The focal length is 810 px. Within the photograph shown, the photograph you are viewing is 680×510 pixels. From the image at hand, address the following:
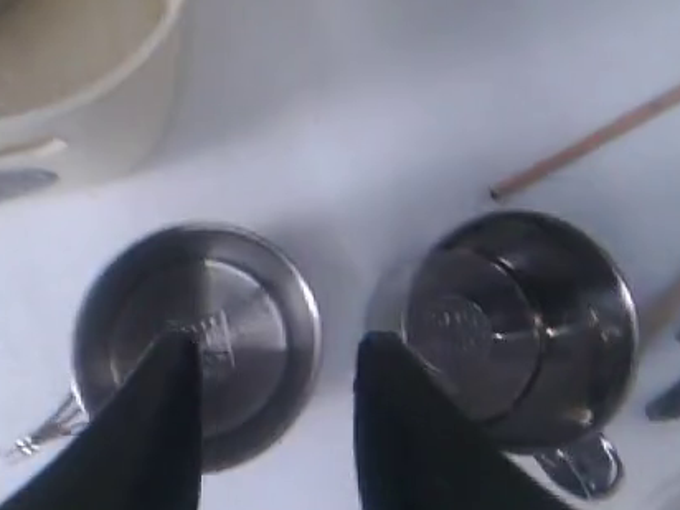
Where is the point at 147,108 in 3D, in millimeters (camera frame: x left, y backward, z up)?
(64, -265, 49)

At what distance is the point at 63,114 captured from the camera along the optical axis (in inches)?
8.17

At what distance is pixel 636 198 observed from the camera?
1.286 feet

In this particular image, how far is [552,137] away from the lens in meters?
0.390

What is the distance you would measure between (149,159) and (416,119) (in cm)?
12.5

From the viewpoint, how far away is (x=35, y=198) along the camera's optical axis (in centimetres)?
34.4

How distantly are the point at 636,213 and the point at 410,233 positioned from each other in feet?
0.349

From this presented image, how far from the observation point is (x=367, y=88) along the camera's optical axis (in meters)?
0.379

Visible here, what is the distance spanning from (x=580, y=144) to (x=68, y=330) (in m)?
0.248

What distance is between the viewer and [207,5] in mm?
372

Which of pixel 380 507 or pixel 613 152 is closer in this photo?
pixel 380 507

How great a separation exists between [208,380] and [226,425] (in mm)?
19

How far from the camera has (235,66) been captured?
1.213ft

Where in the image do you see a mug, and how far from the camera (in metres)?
[238,312], 0.352 metres

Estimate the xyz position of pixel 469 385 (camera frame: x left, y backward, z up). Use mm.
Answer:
(-54, -358, -54)

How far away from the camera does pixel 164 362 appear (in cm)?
10.8

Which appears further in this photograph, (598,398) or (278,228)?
(278,228)

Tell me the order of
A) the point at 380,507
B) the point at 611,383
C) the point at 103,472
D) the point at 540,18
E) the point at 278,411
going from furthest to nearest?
the point at 540,18 → the point at 278,411 → the point at 611,383 → the point at 380,507 → the point at 103,472
